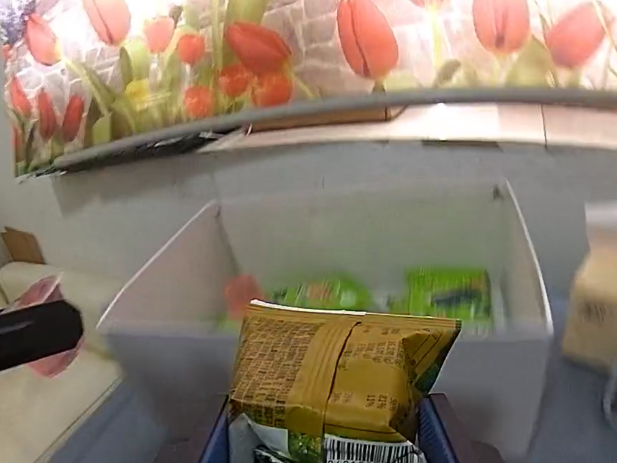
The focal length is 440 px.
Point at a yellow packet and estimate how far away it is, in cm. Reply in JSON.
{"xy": [326, 392], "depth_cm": 10.9}
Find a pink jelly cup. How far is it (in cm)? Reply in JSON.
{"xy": [46, 289], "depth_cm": 15.4}
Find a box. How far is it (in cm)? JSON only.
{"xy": [369, 233], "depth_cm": 41.7}
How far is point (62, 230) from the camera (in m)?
0.91
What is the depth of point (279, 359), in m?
0.12
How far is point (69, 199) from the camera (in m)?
0.83
